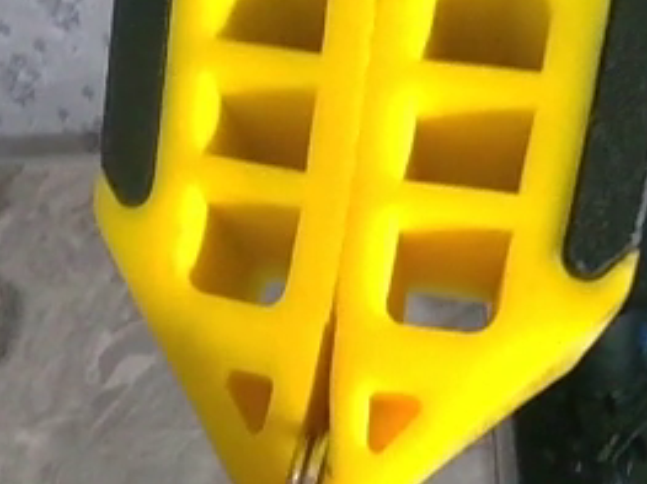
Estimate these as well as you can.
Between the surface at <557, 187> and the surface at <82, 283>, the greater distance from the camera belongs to the surface at <82, 283>.
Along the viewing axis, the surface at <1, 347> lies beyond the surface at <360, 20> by 49 cm.
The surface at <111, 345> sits 57 cm from the camera.
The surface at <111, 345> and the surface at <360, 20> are 51 cm apart.
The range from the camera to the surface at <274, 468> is 9 cm.
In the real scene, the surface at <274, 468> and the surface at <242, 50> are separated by 4 cm, point to point.
